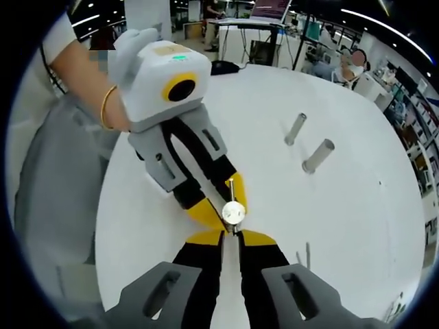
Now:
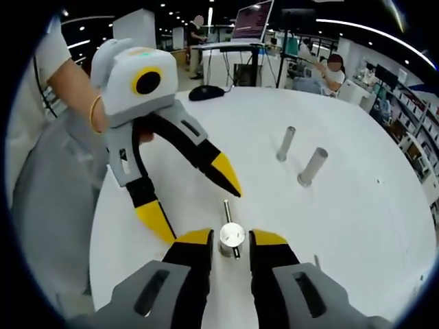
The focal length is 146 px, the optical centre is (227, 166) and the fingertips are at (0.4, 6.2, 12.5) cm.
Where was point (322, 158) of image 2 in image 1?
[328, 150]
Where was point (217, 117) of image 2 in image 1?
[231, 94]
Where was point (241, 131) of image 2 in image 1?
[253, 111]
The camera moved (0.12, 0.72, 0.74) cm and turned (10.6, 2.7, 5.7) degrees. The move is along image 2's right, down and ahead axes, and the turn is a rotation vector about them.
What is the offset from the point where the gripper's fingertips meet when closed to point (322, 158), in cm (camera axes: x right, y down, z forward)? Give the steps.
In image 1: (328, 150)
Lens distortion: too large to triangulate
Estimated depth ≈ 16.0 cm
Right of the camera ≈ 12.5 cm
Down from the camera ≈ -1.1 cm
From the fingertips = (right, down, depth) - fingertips = (12.5, -1.1, 16.0) - (0.4, 6.2, 12.5) = (12.1, -7.3, 3.5) cm
Between the fingers? no
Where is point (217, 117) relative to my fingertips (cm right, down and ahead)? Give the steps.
In image 1: (231, 94)
Lens distortion: small
Without the rotation = (231, 94) rotated by (-10.6, -2.7, -5.7) degrees = (219, 125)
Disparity in y = 125 - 117 = 8 px, too small to triangulate
Estimated depth ≈ 32.7 cm
Right of the camera ≈ -2.2 cm
Down from the camera ≈ -11.6 cm
From the fingertips = (right, down, depth) - fingertips = (-2.2, -11.6, 32.7) - (0.4, 6.2, 12.5) = (-2.6, -17.8, 20.2) cm
Between the fingers? no
